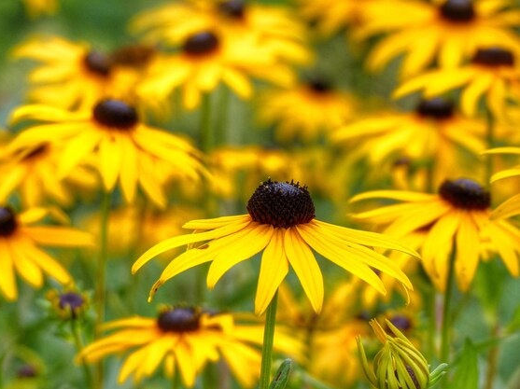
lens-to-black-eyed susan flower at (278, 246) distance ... 38.4 cm.
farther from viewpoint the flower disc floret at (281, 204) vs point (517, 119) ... Point (517, 119).
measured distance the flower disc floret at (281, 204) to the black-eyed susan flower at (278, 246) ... 1.5 cm.
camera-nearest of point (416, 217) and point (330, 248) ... Point (330, 248).
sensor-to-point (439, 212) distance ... 45.8 cm.
